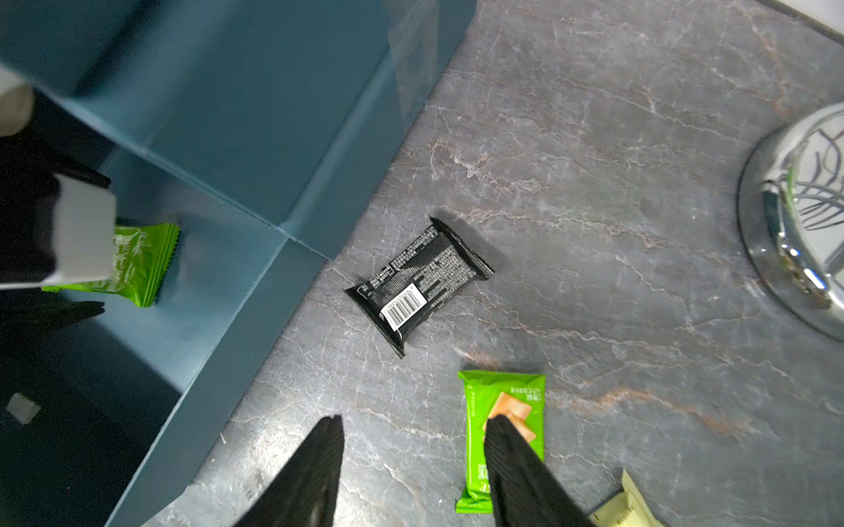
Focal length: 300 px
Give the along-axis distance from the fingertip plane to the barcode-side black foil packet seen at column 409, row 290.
0.093 metres
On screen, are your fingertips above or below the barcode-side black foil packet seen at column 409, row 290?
below
